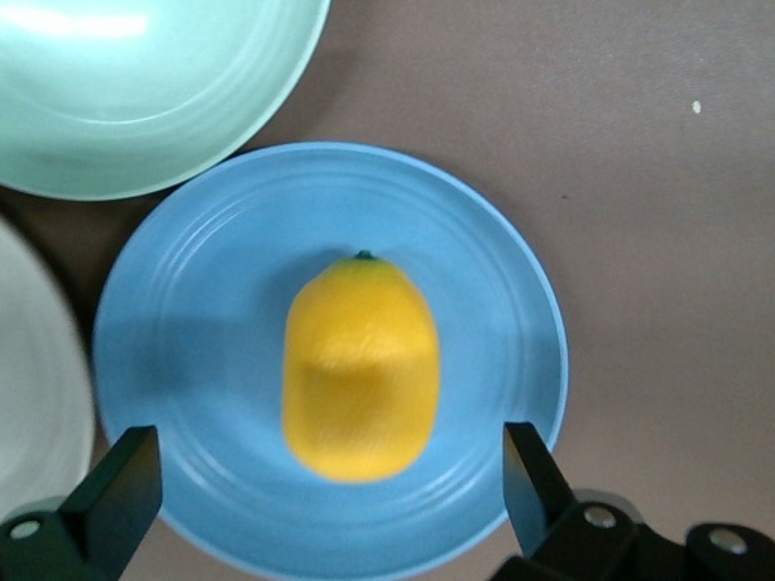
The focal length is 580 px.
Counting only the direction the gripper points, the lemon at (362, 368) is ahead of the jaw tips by 44 mm.
